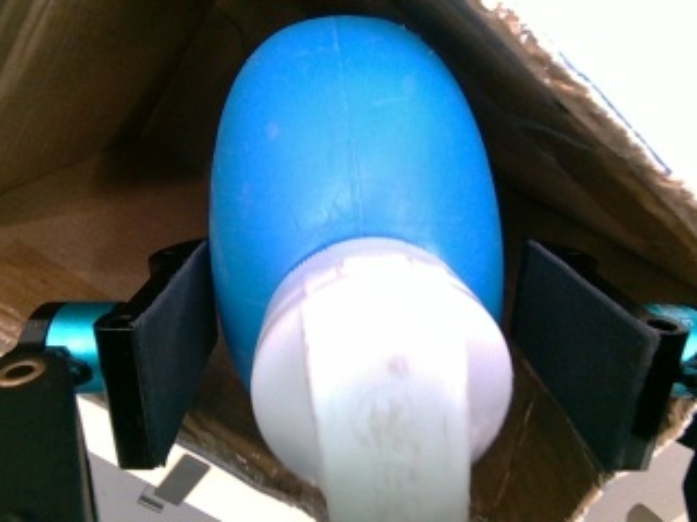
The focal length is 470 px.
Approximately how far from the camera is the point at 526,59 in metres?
0.074

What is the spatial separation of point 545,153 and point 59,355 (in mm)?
105

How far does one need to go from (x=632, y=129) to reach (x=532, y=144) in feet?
0.120

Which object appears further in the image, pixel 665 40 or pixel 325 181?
pixel 665 40

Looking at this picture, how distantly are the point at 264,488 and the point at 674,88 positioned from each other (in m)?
0.269

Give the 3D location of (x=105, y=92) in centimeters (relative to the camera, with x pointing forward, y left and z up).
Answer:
(14.0, 7.4, 5.2)

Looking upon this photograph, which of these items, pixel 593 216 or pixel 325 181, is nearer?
pixel 325 181

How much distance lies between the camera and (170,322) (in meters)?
0.076

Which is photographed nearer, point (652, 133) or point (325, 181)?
point (325, 181)

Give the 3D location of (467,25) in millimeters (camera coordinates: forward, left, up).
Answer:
(79, -20, 39)

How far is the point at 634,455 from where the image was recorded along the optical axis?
0.245ft

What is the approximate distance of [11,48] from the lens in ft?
0.255

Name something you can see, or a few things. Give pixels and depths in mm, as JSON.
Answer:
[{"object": "box", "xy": [27, 196], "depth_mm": 120}, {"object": "white cap", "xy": [386, 346], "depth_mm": 45}]

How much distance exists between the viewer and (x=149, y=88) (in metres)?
0.188

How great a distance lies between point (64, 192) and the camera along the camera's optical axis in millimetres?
133

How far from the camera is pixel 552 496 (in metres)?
0.119

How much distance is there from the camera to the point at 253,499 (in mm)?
349

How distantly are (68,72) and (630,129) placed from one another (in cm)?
11.7
